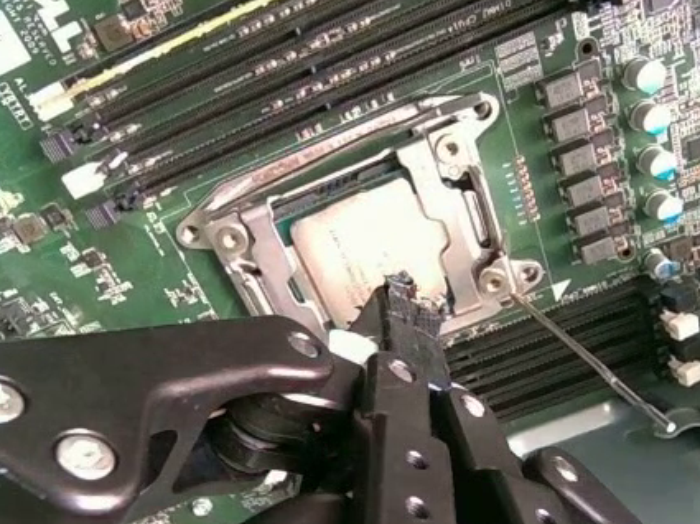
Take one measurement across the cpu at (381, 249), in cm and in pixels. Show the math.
Real span: about 4.3 cm
Endpoints: (311, 276), (443, 227)
Apparent span = sqrt((443 - 311)^2 + (276 - 227)^2) = 141 px
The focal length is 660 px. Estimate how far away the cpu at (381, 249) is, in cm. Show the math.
Depth = focal length * real span / apparent span = 660 * 4.3 / 141 = 20.1 cm
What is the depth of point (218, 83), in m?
0.176
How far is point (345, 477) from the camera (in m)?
0.103
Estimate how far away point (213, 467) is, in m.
0.113
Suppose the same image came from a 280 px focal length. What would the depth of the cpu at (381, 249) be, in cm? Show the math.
Depth = focal length * real span / apparent span = 280 * 4.3 / 141 = 8.5 cm
